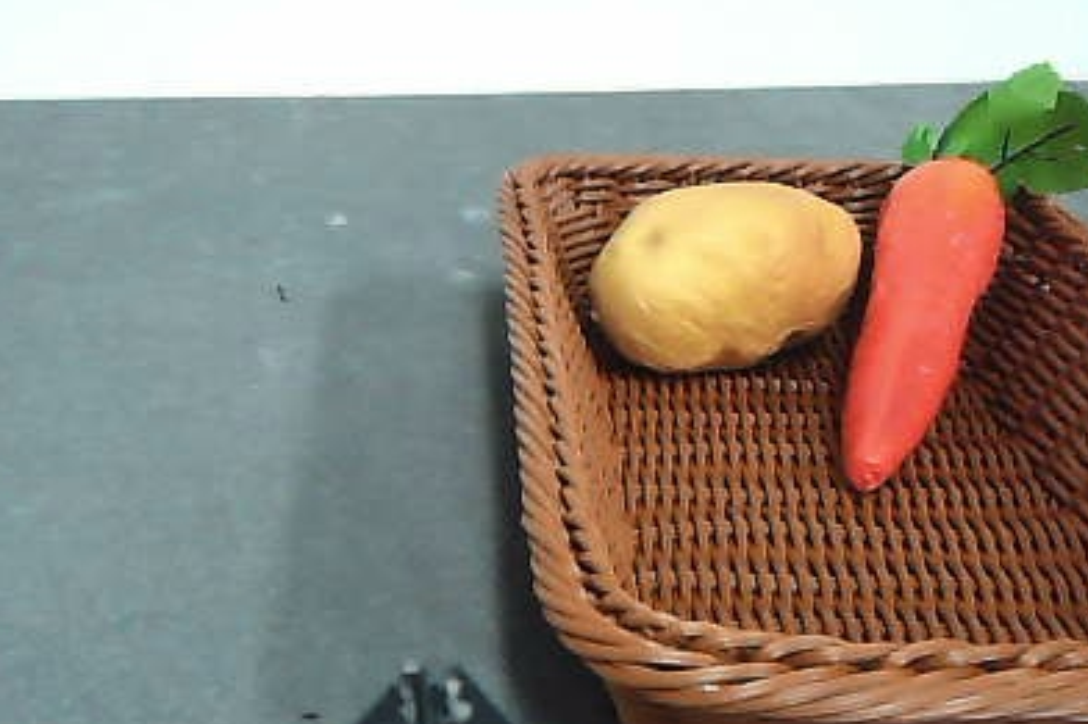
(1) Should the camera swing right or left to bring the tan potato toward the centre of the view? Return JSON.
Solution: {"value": "right"}
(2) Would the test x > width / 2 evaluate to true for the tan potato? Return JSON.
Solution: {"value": "yes"}
